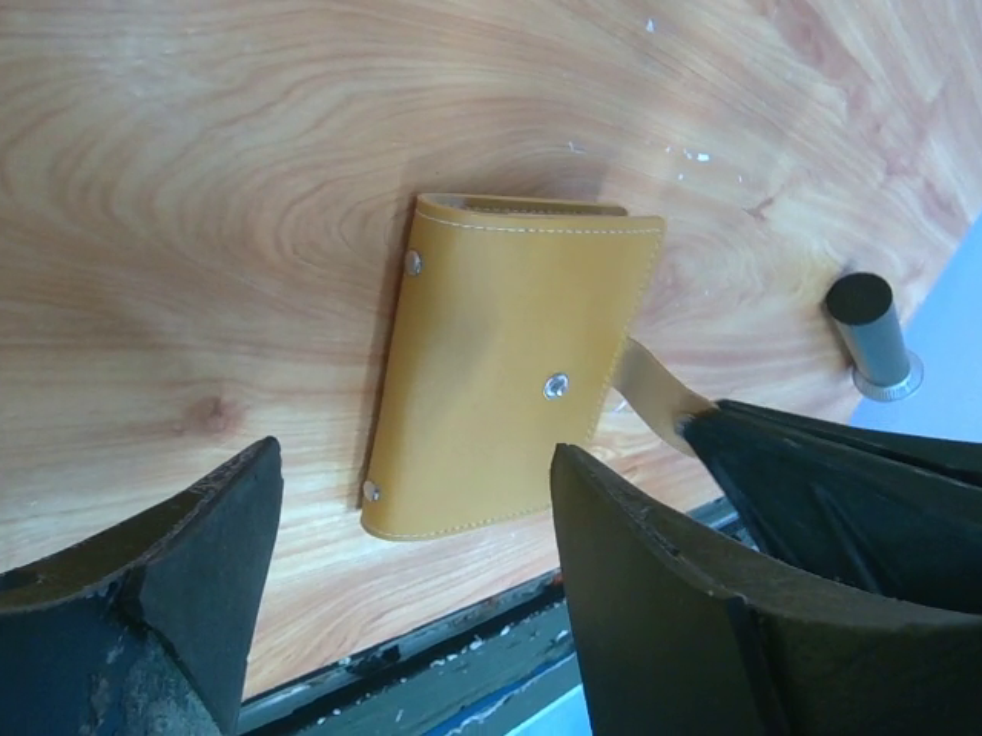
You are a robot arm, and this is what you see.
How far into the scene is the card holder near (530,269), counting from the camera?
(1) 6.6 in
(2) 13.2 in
1
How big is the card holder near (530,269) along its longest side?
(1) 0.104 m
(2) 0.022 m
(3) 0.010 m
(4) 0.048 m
1
